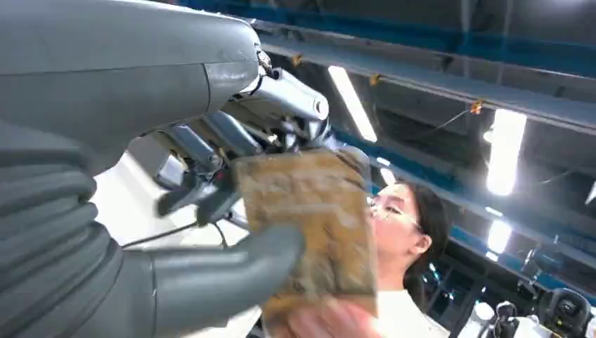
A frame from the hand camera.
measured depth of the point at <483, 313>: 5.5 ft.
